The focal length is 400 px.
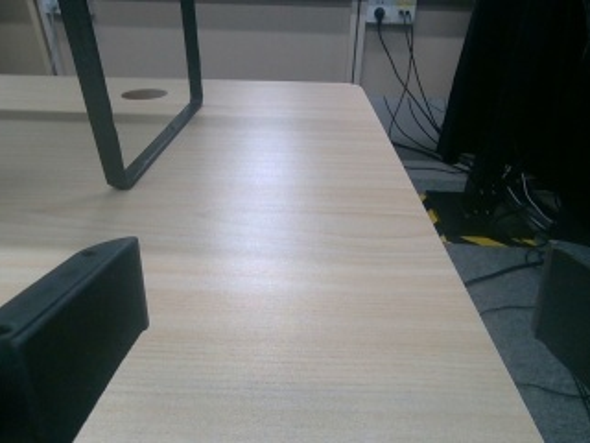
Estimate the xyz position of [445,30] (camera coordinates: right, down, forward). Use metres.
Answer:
(0.511, -0.649, 1.353)

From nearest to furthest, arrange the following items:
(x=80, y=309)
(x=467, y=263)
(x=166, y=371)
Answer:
(x=80, y=309)
(x=166, y=371)
(x=467, y=263)

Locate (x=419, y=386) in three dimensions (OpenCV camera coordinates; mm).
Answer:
(39, 51, 124)

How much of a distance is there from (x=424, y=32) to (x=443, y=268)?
4.612 ft

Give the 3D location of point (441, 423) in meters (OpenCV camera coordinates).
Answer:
(0.042, 0.057, 0.113)

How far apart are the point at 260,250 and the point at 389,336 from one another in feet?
0.239

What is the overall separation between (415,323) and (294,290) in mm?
48

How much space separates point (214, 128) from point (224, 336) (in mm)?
235

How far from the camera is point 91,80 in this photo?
0.628 ft

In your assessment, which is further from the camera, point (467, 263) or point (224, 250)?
point (467, 263)

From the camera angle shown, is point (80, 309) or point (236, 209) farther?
point (236, 209)

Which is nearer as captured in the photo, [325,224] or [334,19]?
[325,224]

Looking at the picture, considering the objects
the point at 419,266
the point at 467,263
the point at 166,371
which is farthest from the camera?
the point at 467,263

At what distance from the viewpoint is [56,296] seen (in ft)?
0.204

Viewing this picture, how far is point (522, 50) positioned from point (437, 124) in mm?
526

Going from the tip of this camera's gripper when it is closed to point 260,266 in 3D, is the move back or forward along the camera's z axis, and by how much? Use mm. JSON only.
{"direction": "forward", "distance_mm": 64}

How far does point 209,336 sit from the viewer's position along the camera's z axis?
14.1 cm

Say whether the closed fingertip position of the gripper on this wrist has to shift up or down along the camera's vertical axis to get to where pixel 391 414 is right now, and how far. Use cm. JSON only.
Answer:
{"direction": "down", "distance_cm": 4.9}

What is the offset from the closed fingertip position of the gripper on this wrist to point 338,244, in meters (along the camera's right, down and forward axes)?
(0.011, 0.004, 0.080)

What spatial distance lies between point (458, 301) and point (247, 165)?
0.167 metres

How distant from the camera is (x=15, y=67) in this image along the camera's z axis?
1457 mm

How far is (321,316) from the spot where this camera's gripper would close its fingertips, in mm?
48

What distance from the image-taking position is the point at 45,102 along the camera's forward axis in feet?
1.325

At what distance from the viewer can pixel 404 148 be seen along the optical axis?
5.155ft

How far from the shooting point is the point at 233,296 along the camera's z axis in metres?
0.160

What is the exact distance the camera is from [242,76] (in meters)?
1.447

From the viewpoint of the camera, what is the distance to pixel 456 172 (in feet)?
4.984
